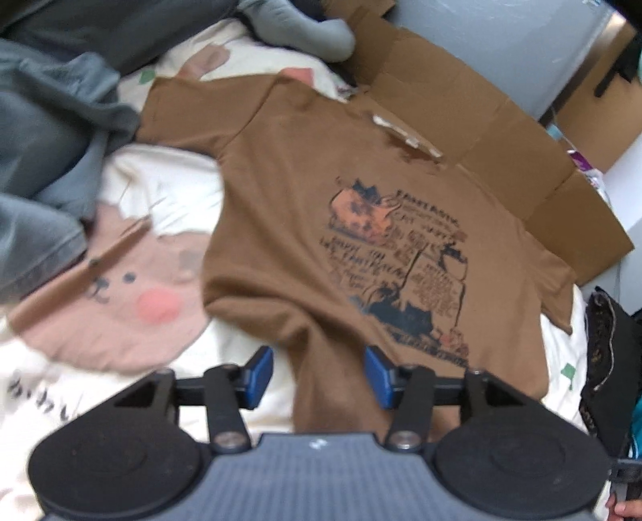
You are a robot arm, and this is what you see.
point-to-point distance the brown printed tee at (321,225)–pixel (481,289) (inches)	9.6
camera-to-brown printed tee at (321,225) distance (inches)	12.8
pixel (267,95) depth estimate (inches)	15.4
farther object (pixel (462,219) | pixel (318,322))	pixel (462,219)
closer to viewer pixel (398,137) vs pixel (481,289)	pixel (481,289)
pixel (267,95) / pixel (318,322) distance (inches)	14.1
